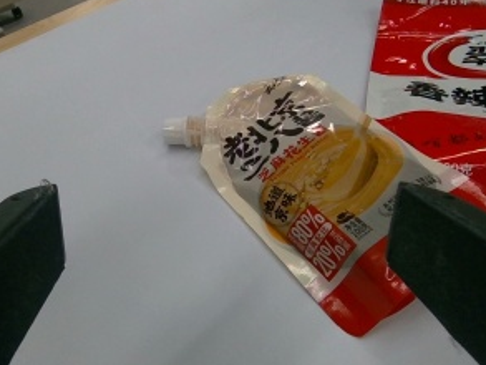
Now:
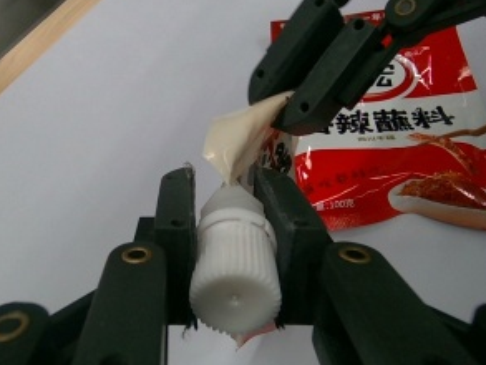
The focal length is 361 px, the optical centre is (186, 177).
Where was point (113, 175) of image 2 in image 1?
[166, 100]
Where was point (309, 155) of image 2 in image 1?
[410, 113]
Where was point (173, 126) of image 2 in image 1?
[246, 70]
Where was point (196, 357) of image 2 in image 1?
[209, 306]
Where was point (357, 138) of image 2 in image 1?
[482, 111]
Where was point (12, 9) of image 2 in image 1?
hidden
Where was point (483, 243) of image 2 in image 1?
out of view
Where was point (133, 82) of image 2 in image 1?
[214, 28]
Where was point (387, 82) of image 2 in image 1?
out of view
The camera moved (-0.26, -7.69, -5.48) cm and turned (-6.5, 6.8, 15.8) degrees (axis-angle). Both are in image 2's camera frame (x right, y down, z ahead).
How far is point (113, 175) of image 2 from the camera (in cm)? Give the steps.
Match in image 1: (166, 100)
Lens distortion: small
With the camera's turn undone = (166, 100) rotated by (6.5, -6.8, -15.8) degrees = (95, 70)
Parallax in y = 70 - 175 = -105 px
Pixels from centre = 70 - 177 = -107 px
Depth = (focal length · move down - pixels from centre · move ahead) / parallax = (361 · (-7.69) - (-107) · (-5.48)) / (-105) = (-2776.09 - 586.36) / (-105) = -3362.45 / (-105) = 32.0 cm
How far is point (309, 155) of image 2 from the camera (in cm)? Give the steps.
Match in image 1: (410, 113)
Lens distortion: small
With the camera's turn undone = (410, 113) rotated by (6.5, -6.8, -15.8) degrees = (331, 23)
Parallax in y = 23 - 155 = -132 px
Pixels from centre = 23 - 177 = -154 px
Depth = (focal length · move down - pixels from centre · move ahead) / parallax = (361 · (-7.69) - (-154) · (-5.48)) / (-132) = (-2776.09 - 843.92) / (-132) = -3620.01 / (-132) = 27.4 cm
